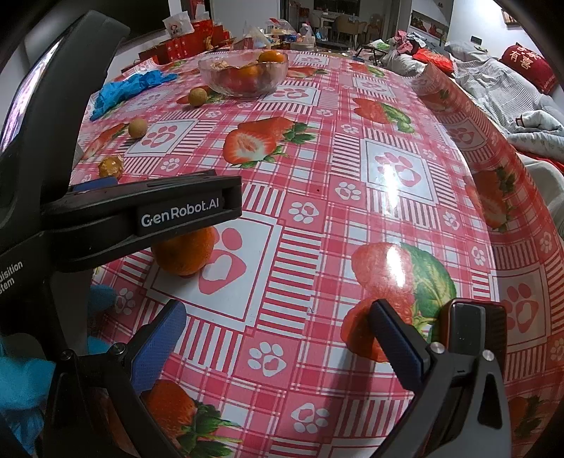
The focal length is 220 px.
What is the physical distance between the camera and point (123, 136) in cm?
21.3

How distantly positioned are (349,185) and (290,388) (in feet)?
0.469

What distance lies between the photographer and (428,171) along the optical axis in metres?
0.170

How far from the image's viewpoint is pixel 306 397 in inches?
3.49

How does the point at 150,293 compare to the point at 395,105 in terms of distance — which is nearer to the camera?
the point at 150,293

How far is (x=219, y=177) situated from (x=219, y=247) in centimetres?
5.4

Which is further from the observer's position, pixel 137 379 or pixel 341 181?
pixel 341 181

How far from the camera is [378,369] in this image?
3.68 inches

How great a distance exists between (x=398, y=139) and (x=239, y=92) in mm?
203

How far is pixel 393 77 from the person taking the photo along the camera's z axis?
33.1 centimetres

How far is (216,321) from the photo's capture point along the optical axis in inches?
4.27

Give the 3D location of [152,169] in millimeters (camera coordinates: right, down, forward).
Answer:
(-117, -67, 172)

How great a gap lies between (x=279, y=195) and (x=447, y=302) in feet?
0.455

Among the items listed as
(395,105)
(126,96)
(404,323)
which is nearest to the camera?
(404,323)

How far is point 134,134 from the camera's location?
19.3cm

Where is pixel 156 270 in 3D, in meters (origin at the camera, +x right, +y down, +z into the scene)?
(-0.077, 0.019, 0.123)

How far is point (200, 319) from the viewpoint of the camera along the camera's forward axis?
109 mm

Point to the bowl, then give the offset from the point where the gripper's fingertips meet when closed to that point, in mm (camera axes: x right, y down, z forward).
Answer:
[212, 76], offset (-87, -255, 87)
